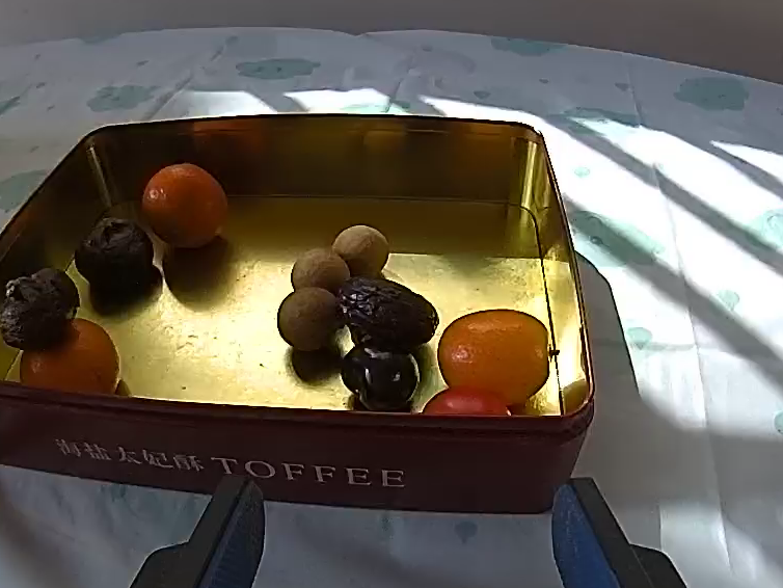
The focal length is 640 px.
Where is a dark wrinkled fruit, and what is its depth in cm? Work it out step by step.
Pixel: (384, 312)
Edge pixels: (340, 305), (437, 324)
Size in the image = √((437 − 340)² + (324 − 305)²) = 99 px
Real size ≈ 3.7 cm
Depth = focal length × real size ÷ size in the image = 640 × 3.7 ÷ 99 = 23.9 cm
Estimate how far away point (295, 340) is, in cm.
24.2
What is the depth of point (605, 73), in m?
0.46
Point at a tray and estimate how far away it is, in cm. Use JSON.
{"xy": [389, 181], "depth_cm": 32.1}
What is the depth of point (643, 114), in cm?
41.2
